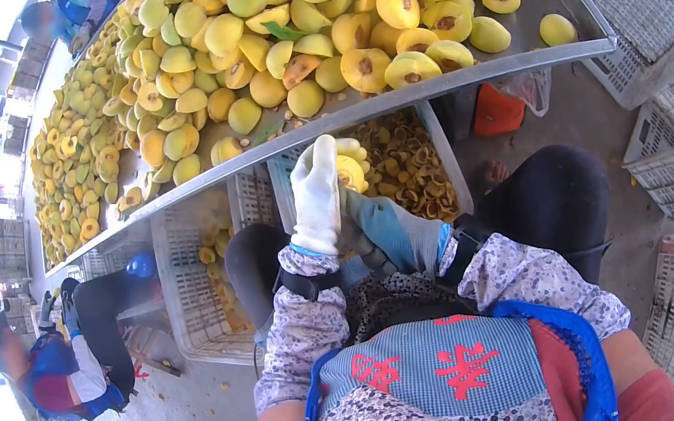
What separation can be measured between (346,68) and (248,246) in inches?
11.08

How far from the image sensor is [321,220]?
1.073 ft

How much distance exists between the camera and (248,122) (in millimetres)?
444

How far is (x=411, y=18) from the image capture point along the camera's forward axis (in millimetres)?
312

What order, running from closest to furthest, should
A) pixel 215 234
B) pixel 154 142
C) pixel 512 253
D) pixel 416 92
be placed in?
pixel 512 253
pixel 416 92
pixel 154 142
pixel 215 234

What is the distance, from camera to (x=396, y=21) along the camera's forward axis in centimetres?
30.5

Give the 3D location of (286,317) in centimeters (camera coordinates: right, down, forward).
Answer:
(-5.9, 12.4, 31.9)

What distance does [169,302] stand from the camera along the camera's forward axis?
69.1cm

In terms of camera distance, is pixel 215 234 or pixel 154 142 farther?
pixel 215 234

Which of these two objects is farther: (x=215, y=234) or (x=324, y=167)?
(x=215, y=234)

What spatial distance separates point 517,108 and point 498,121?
0.056 metres

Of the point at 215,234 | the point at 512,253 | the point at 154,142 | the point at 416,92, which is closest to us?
the point at 512,253

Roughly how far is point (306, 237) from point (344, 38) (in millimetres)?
270

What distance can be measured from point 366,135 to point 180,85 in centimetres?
43.9

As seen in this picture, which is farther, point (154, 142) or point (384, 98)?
point (154, 142)

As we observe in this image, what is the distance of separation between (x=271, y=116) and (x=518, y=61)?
1.213ft

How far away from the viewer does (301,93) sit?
398 mm

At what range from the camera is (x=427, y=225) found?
0.298 m

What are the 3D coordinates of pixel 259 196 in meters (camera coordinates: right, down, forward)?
(-0.201, -0.037, 0.739)

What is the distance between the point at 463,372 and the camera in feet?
0.601

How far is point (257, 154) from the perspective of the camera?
375 mm

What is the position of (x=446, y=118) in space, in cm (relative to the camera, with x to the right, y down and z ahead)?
(24.6, -20.7, 60.0)

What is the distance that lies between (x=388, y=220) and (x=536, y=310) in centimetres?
18.2
